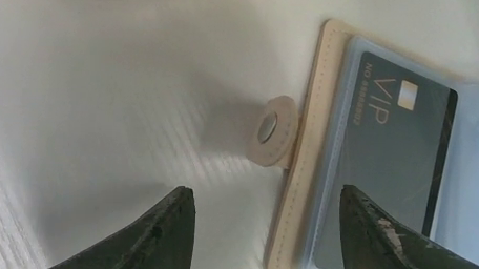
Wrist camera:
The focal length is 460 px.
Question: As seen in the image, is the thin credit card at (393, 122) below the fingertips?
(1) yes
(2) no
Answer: (2) no

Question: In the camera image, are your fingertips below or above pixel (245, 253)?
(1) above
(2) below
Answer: (1) above

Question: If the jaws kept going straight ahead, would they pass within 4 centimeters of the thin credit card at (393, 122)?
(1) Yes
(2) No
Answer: (2) No

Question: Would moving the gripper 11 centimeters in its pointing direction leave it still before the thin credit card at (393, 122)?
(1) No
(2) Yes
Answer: (1) No

